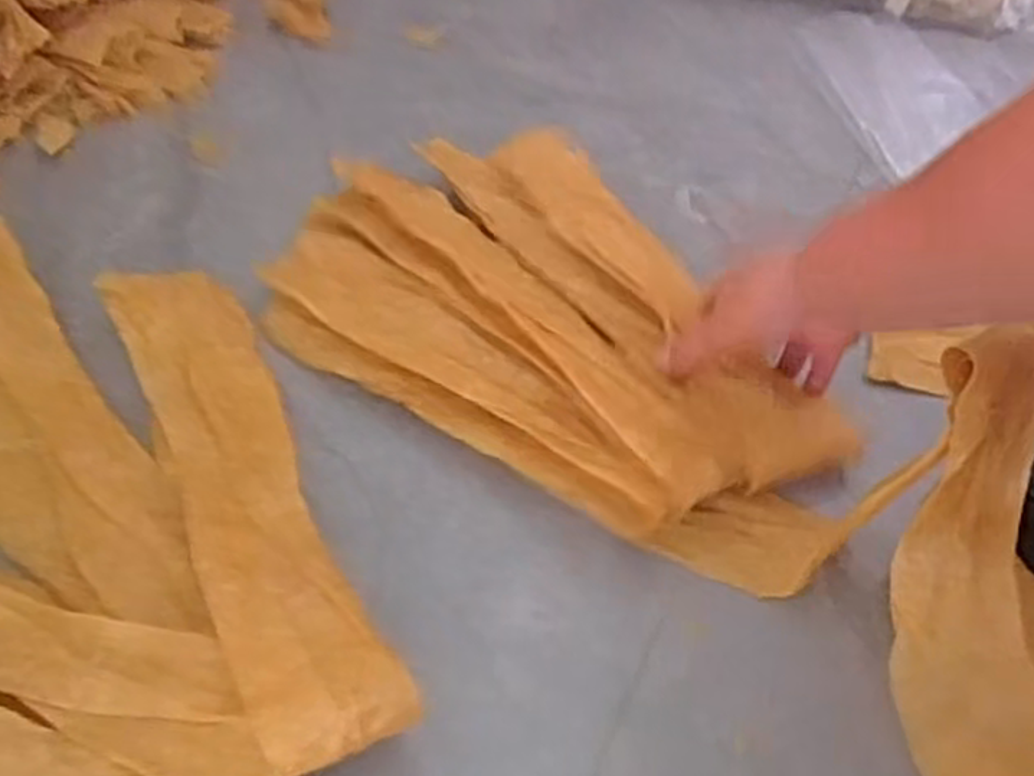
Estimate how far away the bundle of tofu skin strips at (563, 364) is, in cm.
65.2
